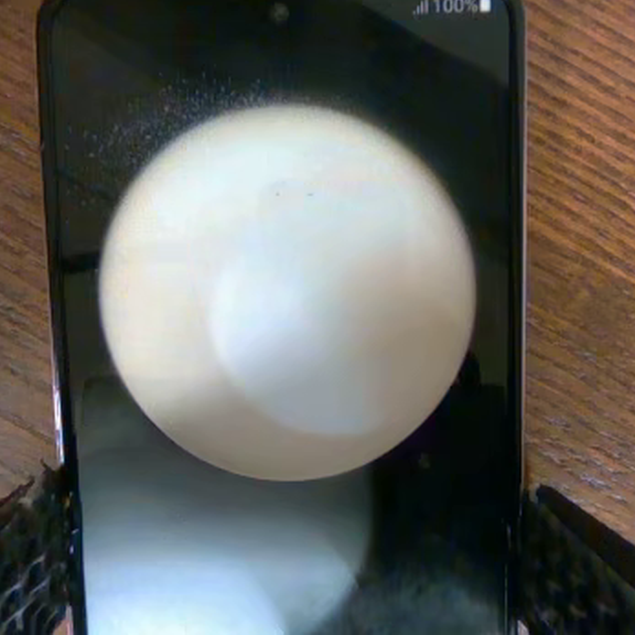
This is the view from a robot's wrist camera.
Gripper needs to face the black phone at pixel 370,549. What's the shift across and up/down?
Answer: Slide 1.1 cm right and 0.2 cm down.
